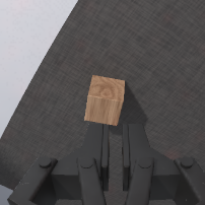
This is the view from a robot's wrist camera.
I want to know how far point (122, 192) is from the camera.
I'd say 38.6 cm.
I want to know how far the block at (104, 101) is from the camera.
I'd say 24.0 cm.
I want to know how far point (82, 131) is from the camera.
I'd say 31.2 cm.
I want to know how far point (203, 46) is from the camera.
I'd say 22.9 cm.
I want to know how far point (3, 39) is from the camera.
I'd say 24.5 cm.
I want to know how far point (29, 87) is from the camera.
I'd say 27.9 cm.
